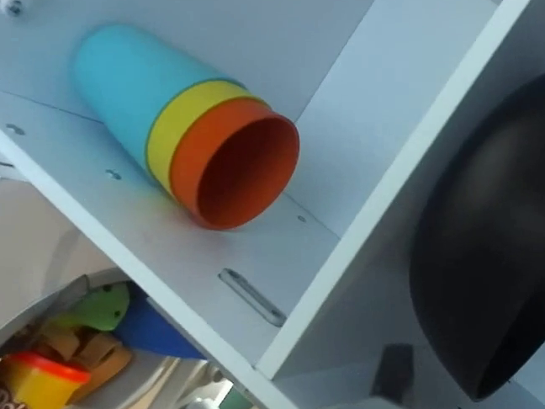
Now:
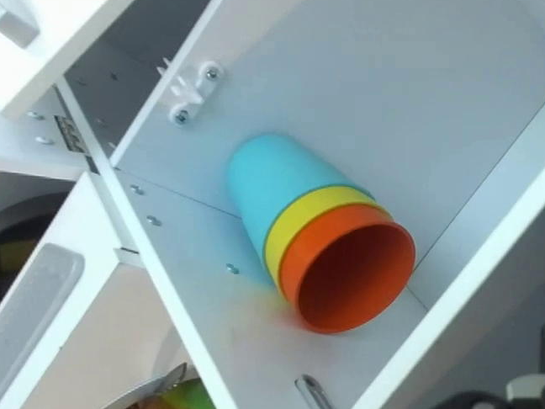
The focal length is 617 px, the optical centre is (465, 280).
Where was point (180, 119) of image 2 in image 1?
[13, 10]
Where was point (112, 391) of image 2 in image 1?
[3, 314]
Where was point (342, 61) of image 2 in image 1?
out of view
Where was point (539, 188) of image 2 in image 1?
[457, 81]
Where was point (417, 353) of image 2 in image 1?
[365, 230]
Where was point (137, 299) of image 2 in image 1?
[22, 214]
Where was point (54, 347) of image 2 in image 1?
out of view
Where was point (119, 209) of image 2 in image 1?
out of view
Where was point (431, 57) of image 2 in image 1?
out of view
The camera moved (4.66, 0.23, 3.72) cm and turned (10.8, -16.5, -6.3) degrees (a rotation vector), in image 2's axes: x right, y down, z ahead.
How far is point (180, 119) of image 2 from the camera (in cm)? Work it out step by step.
Match in image 1: (13, 10)
Lens distortion: small
With the camera's turn undone = (13, 10) rotated by (-10.8, 16.5, 6.3) degrees = (280, 136)
Disparity in x = 280 − 180 = 100 px
Pixels from centre = 280 − 465 = -185 px
Depth = (focal length × move right − pixels from centre × move ahead) / disparity = (617 × 4.66 − (-185) × 3.72) / 100 = (2875.22 − (-688.2)) / 100 = 3563.42 / 100 = 35.6 cm
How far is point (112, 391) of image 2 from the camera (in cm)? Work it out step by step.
Match in image 1: (3, 314)
Lens distortion: small
With the camera's turn undone = (3, 314) rotated by (-10.8, 16.5, 6.3) degrees = (224, 384)
Disparity in x = 224 − 112 = 112 px
Pixels from centre = 224 − 465 = -241 px
Depth = (focal length × move right − pixels from centre × move ahead) / disparity = (617 × 4.66 − (-241) × 3.72) / 112 = (2875.22 − (-896.52)) / 112 = 3771.74 / 112 = 33.7 cm
